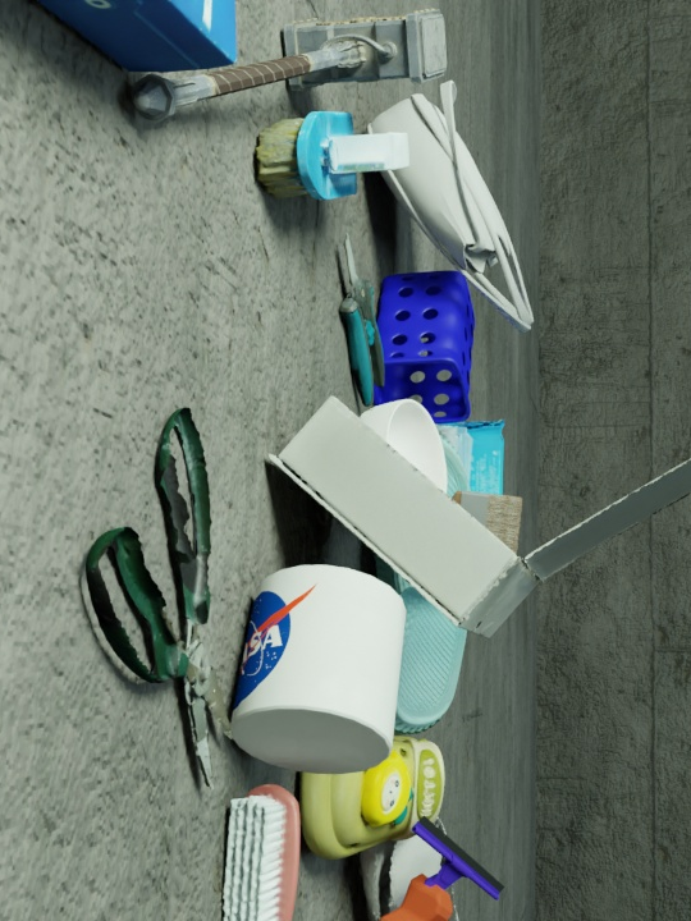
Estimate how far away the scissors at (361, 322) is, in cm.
95.2
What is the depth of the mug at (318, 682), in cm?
69.4
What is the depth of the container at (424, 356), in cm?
105.4
